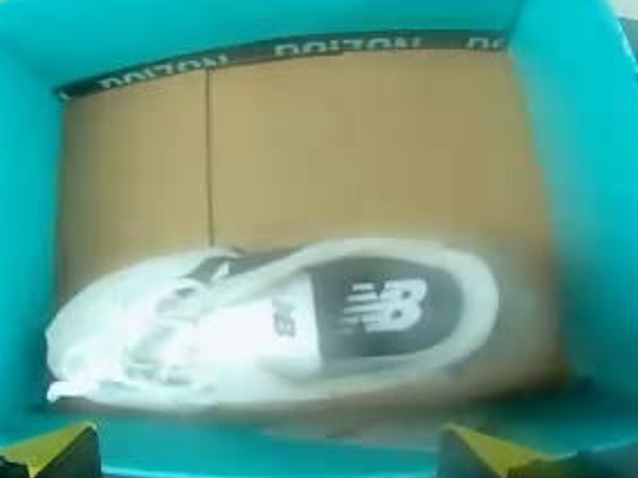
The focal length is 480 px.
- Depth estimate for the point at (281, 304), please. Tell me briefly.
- Looks like 238 mm.
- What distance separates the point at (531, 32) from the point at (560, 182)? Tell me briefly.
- They're about 112 mm apart.
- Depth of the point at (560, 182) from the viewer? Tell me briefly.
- Estimated at 300 mm.
